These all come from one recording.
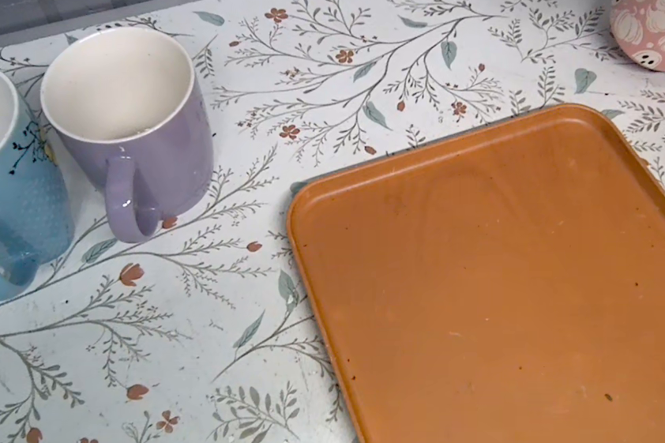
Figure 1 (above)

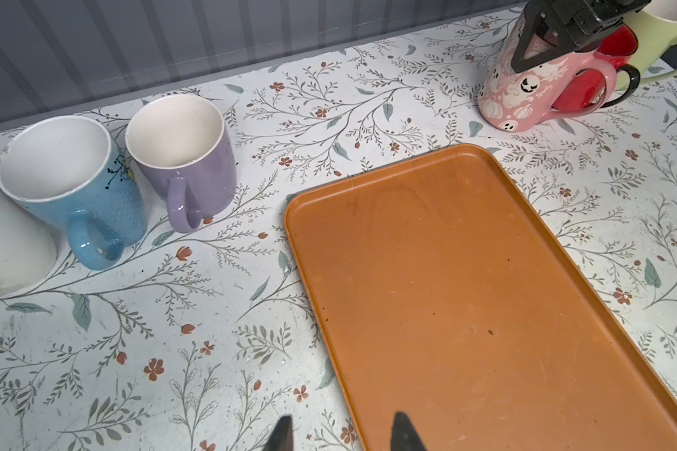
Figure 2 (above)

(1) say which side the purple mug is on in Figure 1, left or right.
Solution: left
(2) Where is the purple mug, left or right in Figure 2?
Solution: left
